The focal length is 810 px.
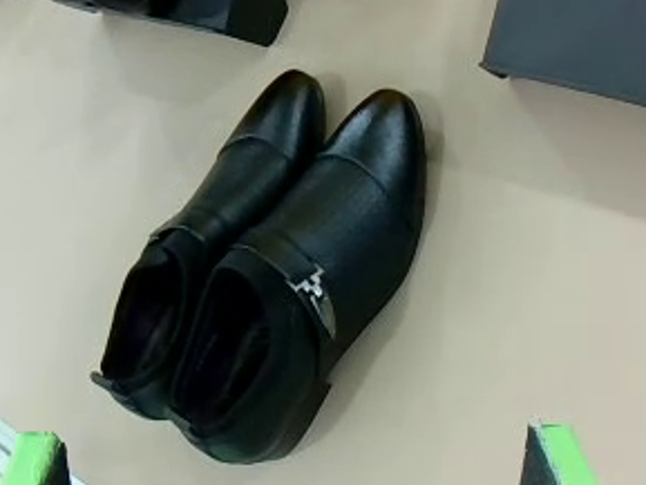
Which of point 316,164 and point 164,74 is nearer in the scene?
point 316,164

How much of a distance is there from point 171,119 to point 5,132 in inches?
8.65

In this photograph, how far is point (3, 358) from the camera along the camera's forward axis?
69.7 centimetres

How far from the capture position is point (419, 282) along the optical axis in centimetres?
54.2

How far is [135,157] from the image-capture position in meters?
0.687

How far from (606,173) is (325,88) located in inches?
9.00

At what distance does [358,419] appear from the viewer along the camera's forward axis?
0.534 meters

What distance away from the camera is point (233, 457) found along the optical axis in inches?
19.17

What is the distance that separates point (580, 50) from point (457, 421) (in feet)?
0.796

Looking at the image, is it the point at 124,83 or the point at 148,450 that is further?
the point at 124,83

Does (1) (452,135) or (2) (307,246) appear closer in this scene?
(2) (307,246)

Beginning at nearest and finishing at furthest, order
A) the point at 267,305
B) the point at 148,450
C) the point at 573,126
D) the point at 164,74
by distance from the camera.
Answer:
the point at 267,305, the point at 573,126, the point at 148,450, the point at 164,74

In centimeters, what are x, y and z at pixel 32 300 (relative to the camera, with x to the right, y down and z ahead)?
(-26.2, 5.3, 69.9)

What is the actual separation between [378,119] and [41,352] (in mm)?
363

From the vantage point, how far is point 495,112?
1.798 ft

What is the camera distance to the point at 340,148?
544 millimetres

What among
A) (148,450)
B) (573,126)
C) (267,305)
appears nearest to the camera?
(267,305)

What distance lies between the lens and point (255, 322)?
49.3 centimetres

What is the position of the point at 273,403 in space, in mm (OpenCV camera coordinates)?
(-29, 98, 487)

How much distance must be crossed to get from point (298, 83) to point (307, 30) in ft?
0.267

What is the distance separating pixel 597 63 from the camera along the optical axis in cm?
45.6

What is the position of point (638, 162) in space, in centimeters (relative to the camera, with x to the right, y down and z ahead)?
(20.4, -5.1, 49.4)

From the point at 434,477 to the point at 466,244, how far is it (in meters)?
0.154
